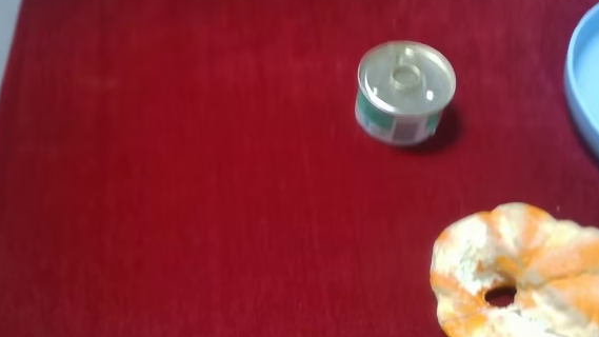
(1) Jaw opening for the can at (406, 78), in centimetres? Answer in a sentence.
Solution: From the image, the width of the can at (406, 78) is estimated at 6 cm.
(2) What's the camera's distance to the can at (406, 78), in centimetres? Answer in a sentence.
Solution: The z-distance from the camera to the can at (406, 78) is 43 cm.
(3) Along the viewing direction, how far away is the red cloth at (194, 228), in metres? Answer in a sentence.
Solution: Looking through the camera, the red cloth at (194, 228) is about 0.40 m away.
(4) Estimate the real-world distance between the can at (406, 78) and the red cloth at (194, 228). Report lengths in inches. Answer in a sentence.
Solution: Measured in 3D, the distance from the can at (406, 78) to the red cloth at (194, 228) is 7 in.
